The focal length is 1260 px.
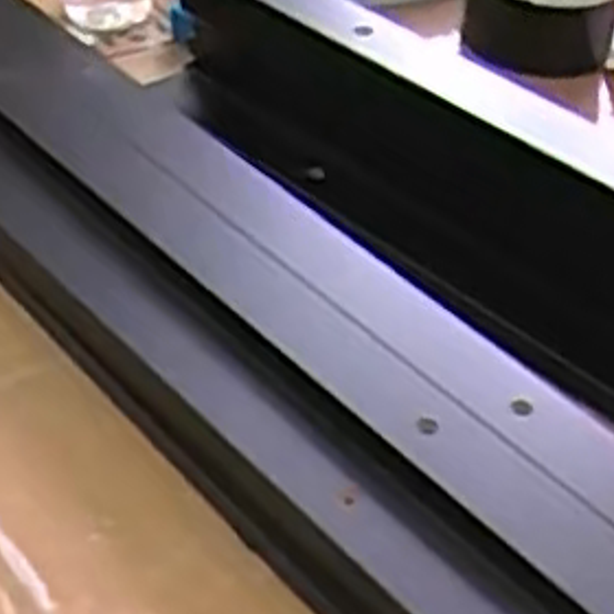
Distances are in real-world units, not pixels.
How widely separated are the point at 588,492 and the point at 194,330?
17.4 centimetres

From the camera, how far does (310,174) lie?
648mm

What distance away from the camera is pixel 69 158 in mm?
585

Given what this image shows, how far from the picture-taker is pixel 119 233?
55.9 cm

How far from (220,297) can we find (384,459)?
105 mm

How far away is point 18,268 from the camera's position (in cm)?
58.1

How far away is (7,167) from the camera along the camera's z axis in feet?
1.952

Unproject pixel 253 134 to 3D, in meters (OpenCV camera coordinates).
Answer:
(-0.029, -0.094, 0.694)

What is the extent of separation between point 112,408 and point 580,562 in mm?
205

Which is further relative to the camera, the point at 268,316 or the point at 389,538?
the point at 268,316

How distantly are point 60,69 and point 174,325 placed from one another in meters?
0.176

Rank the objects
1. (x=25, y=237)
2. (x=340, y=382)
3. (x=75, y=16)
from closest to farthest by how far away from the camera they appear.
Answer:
(x=340, y=382) → (x=25, y=237) → (x=75, y=16)

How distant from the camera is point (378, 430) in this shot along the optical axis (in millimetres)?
480

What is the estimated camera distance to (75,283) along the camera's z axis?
560 millimetres

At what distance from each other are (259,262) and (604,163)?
0.643 ft

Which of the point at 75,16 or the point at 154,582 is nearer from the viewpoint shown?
the point at 154,582

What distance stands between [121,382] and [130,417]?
0.055ft

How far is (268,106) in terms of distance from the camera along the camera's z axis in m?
0.676

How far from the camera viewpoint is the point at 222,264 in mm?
539

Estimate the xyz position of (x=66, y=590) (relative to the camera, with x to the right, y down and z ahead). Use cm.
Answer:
(-8.9, 10.5, 46.5)

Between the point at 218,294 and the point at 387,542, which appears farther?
the point at 218,294

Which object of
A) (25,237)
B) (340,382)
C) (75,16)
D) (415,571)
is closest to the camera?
(415,571)

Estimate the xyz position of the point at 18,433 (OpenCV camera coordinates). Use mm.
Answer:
(-120, 53, 526)
